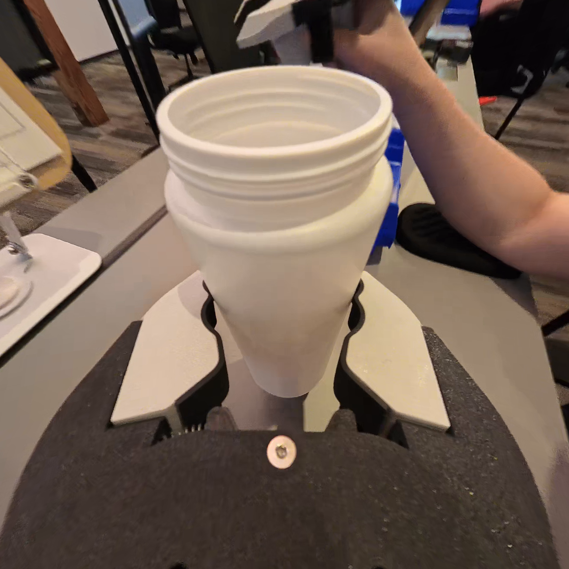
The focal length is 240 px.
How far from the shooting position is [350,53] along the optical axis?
9.18 inches

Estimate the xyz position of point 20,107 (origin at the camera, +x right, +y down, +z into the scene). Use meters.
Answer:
(-0.270, -0.181, 0.244)

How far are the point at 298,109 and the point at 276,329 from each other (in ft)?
0.258

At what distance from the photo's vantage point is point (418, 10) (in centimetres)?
46.6

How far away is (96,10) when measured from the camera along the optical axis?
3540mm

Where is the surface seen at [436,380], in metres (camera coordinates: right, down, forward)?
(0.044, 0.028, 0.069)

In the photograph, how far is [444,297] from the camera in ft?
1.078

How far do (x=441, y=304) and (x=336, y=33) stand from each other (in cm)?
32.5

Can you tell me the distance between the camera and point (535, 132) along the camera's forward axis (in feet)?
7.171

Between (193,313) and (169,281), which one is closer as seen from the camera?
(193,313)

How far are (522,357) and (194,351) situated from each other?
0.374 m

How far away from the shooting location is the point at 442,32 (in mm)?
1336

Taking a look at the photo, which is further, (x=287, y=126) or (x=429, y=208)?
(x=429, y=208)

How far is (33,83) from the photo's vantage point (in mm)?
3048

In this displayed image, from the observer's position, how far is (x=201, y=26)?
0.931 m

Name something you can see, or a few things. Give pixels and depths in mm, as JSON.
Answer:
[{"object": "white bottle", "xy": [277, 246], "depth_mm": 62}, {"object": "tabletop", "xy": [92, 323], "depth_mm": 302}]

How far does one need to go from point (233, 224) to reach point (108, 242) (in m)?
0.430

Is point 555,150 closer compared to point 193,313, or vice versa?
point 193,313
